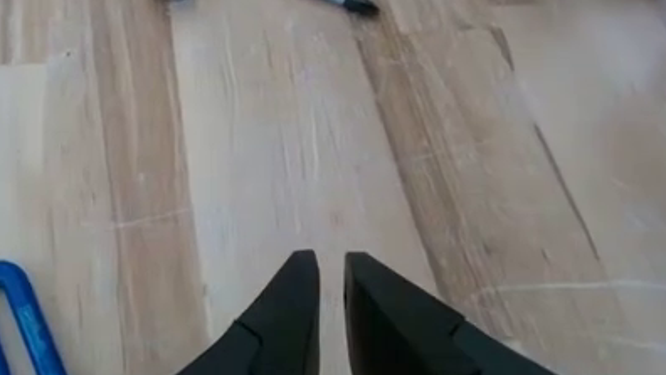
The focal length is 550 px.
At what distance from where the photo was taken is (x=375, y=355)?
0.09 m

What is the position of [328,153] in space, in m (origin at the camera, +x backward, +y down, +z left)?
(-0.181, -0.011, 0.002)

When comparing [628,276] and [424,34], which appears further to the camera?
[424,34]

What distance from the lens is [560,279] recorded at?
17.5cm

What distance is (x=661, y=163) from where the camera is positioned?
0.21 metres

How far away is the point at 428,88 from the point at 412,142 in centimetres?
2.5

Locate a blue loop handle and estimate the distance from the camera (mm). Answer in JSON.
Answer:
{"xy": [12, 325], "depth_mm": 135}

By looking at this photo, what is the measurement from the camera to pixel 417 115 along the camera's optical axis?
0.642ft

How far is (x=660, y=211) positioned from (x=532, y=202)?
46 millimetres

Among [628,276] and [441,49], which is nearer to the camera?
[628,276]

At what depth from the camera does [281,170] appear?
17.4 centimetres

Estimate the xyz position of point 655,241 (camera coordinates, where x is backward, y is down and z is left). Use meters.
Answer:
(-0.189, 0.018, -0.105)

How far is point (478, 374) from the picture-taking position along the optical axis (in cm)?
6.3

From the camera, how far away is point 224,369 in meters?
0.06

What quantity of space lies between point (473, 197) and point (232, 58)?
95mm

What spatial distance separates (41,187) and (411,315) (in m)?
0.12

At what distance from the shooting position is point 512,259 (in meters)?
0.17

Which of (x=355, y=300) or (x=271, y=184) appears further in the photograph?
(x=271, y=184)
